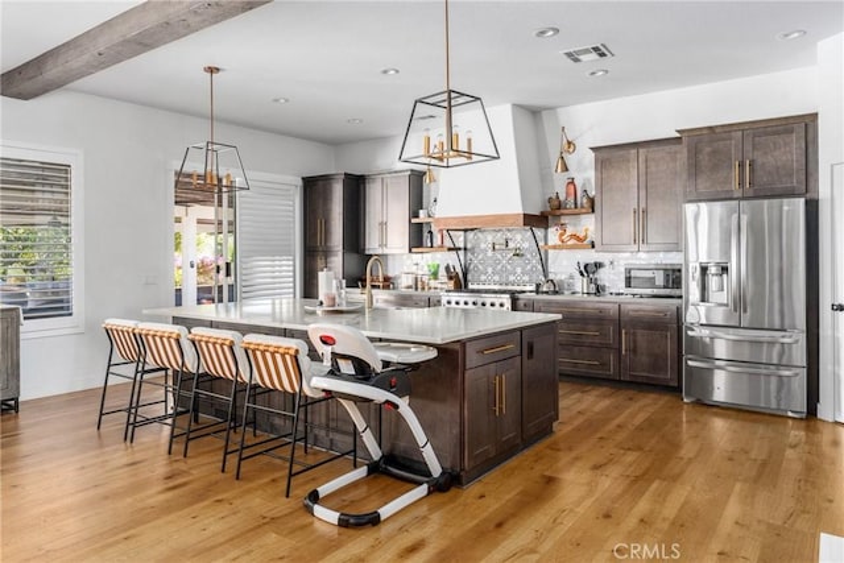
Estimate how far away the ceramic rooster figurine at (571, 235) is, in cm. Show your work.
Edges: (557, 234), (589, 235)
Actual span ≈ 34.5 cm
Span in pixels = √((589 - 557)² + (235 - 234)²) = 32 px
Focal length ≈ 610 px
Distance from the camera = focal length × actual span / span in pixels = 610 × 34.5 / 32 = 657.7 cm
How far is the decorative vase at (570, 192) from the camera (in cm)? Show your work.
Edges: (571, 177), (571, 208)
Actual span ≈ 33.5 cm
Span in pixels = 208 - 177 = 31 px
Distance from the camera = focal length × actual span / span in pixels = 610 × 33.5 / 31 = 659.2 cm
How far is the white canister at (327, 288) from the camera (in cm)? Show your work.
Edges: (324, 267), (325, 303)
Actual span ≈ 26.7 cm
Span in pixels = √((325 - 324)² + (303 - 267)²) = 36 px
Distance from the camera = focal length × actual span / span in pixels = 610 × 26.7 / 36 = 452.4 cm
